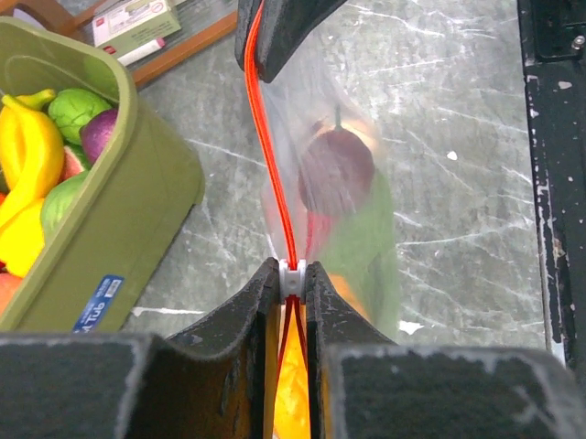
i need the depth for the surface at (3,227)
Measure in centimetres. 43.5 centimetres
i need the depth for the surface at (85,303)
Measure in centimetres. 36.5 centimetres
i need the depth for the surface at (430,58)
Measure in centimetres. 43.5 centimetres
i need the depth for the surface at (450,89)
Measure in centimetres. 41.7 centimetres
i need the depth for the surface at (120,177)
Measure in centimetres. 33.6 centimetres
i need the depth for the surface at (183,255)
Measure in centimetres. 46.0 centimetres
